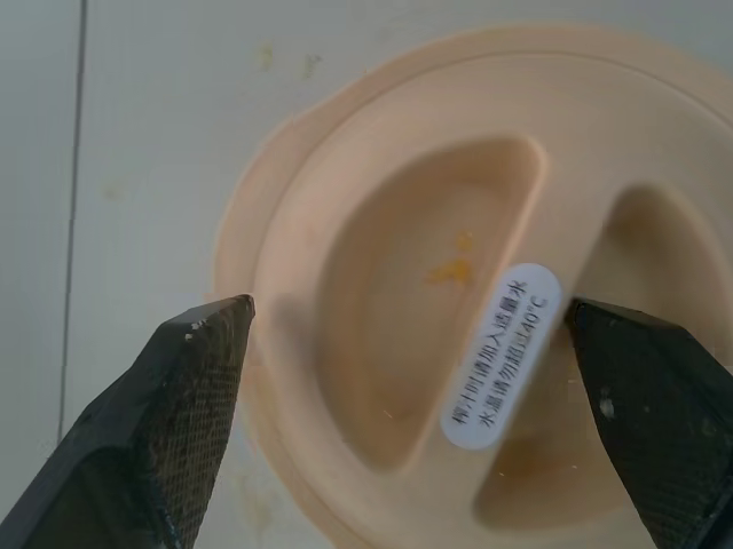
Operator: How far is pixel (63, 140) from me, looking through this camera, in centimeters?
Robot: It's roughly 14.4 cm from the lens.
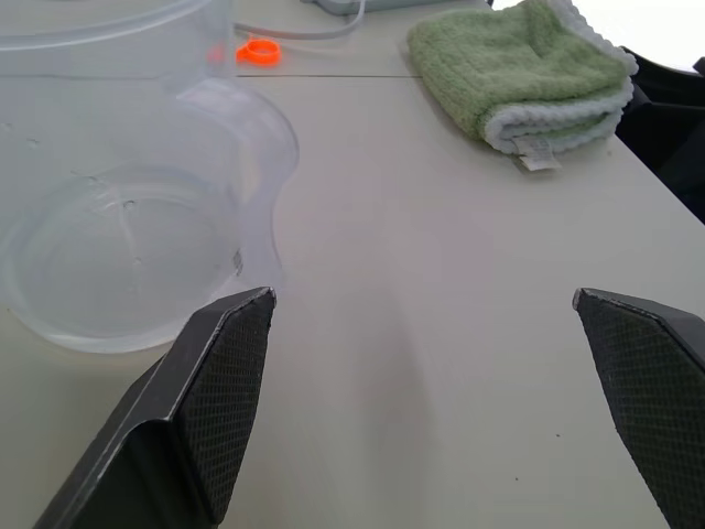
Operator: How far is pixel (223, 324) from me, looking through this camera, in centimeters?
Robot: It's roughly 7.2 cm from the lens.
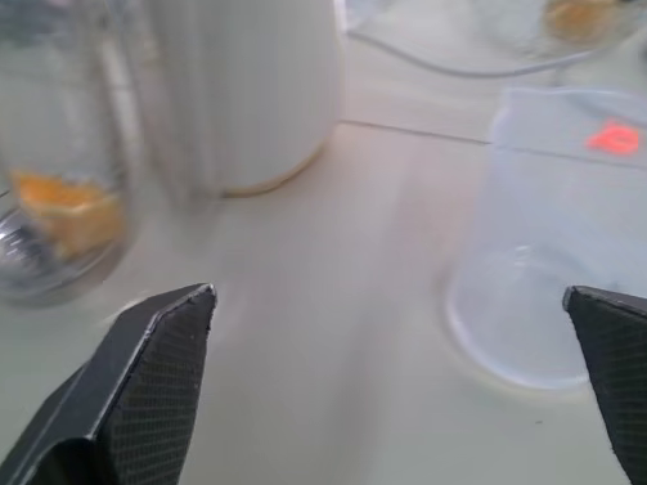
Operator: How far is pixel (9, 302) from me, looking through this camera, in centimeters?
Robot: It's roughly 25.8 cm from the lens.
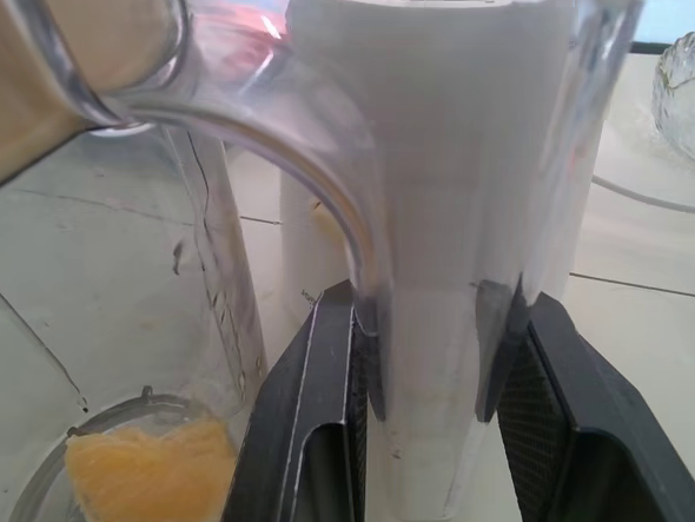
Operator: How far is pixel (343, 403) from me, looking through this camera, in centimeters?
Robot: It's roughly 6.1 cm from the lens.
